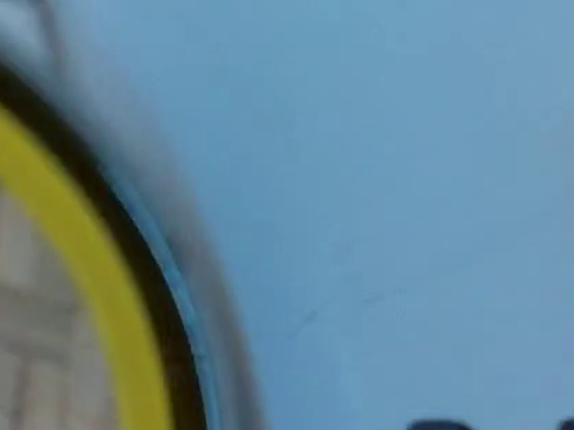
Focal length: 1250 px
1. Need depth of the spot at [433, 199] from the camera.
0.28m
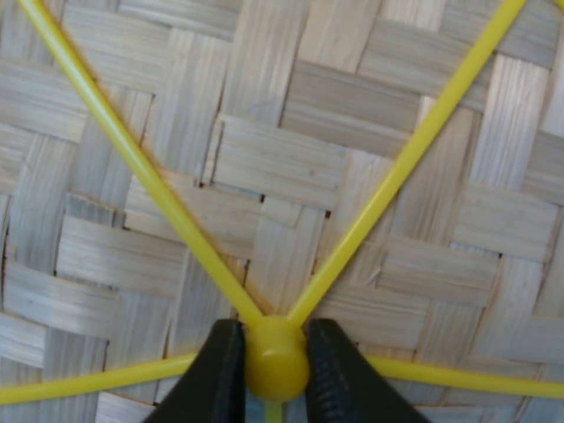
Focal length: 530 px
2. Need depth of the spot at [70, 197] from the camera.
0.12m
